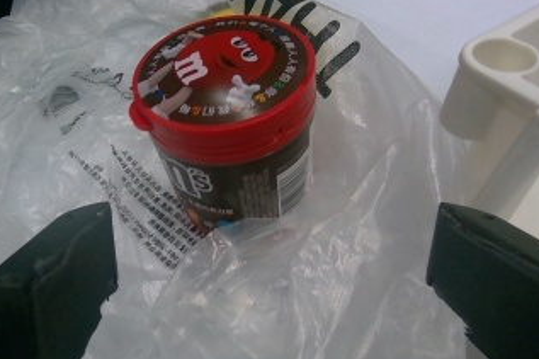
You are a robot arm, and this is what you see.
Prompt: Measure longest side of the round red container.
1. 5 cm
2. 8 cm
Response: 2

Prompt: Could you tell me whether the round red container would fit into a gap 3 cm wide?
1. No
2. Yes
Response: 1

